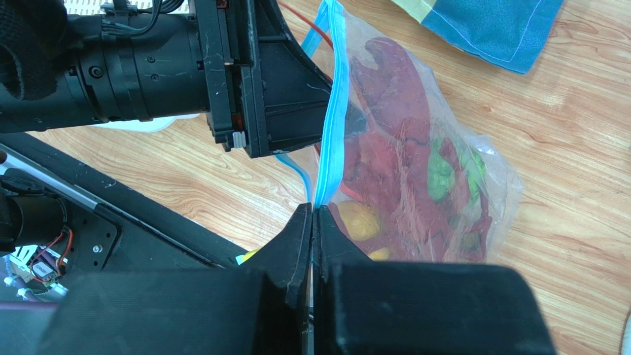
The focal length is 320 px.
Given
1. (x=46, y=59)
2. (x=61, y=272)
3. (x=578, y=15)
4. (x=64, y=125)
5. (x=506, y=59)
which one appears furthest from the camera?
(x=61, y=272)

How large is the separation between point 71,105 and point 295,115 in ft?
0.376

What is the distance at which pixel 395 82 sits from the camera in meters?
0.256

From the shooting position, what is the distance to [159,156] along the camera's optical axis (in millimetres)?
415

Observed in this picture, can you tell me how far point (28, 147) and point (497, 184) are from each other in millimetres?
619

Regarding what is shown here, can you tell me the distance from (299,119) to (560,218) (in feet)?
1.011

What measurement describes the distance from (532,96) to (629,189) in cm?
13.1

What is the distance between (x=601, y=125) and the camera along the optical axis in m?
0.326

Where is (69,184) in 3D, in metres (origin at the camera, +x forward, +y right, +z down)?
(0.438, -0.337, 0.011)

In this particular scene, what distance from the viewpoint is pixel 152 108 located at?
0.173 m

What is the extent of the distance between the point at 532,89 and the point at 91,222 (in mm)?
555

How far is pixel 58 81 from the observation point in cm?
14.8

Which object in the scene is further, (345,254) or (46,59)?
(46,59)

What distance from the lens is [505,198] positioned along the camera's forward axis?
332mm

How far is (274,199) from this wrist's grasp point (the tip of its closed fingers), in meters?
0.237

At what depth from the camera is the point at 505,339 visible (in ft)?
0.096

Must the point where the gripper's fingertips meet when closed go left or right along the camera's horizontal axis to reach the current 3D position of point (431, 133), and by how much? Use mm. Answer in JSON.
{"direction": "right", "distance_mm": 105}

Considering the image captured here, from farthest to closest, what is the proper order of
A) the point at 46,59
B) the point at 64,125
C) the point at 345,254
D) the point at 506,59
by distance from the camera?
the point at 506,59
the point at 64,125
the point at 46,59
the point at 345,254

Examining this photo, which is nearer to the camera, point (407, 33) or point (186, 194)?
point (407, 33)

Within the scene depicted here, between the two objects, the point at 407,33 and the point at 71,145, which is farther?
the point at 71,145

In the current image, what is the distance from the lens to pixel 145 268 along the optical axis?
0.405 m

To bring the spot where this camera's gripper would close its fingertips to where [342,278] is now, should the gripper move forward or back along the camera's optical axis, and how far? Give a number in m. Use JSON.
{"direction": "back", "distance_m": 0.116}

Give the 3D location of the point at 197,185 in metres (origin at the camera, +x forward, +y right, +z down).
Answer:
(0.402, -0.144, 0.012)

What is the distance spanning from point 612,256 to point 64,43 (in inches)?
18.54

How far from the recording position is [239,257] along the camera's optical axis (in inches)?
15.07

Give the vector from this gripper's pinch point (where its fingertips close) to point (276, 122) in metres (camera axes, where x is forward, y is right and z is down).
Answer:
(0.035, -0.020, -0.049)

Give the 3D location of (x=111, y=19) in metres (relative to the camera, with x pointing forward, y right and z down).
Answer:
(0.157, -0.100, -0.078)
